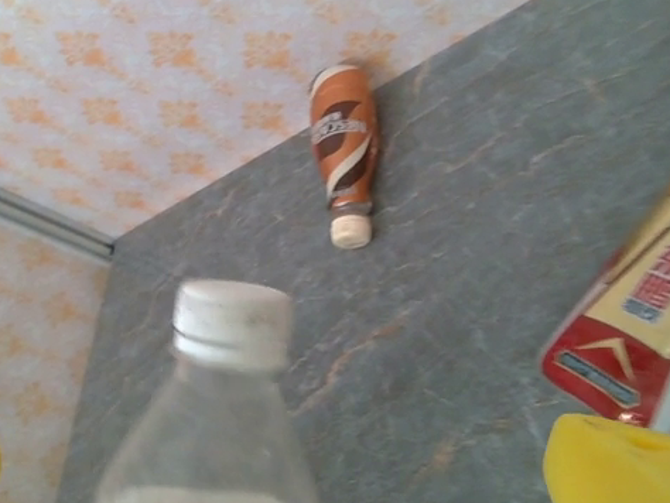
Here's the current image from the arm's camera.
What is the separation between the fingertips and the white cap near (351, 229), in inches? Return JSON.
Answer: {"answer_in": 14.4}
